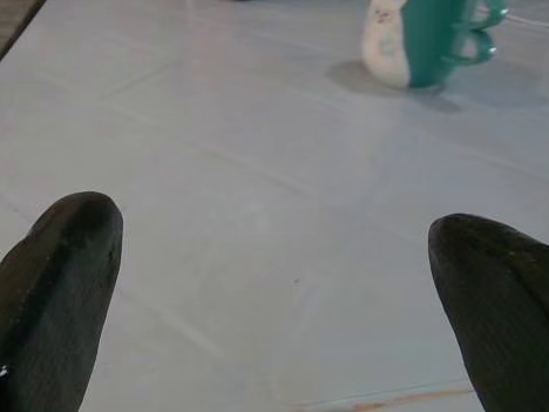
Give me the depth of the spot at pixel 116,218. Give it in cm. The distance between the lens and the spot at pixel 116,218 is 9.6cm.
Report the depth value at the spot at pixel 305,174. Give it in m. The spot at pixel 305,174 is at a depth of 0.270m.
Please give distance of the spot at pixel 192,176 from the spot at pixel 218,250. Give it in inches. Straight-line distance, the spot at pixel 192,176 to the spot at pixel 218,250: 2.5in.
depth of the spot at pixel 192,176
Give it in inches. Along the camera's viewing axis, the spot at pixel 192,176 is 10.3in out.
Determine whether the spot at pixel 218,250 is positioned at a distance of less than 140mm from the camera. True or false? false
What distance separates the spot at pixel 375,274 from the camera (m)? The spot at pixel 375,274 lies at roughly 0.207m from the camera.
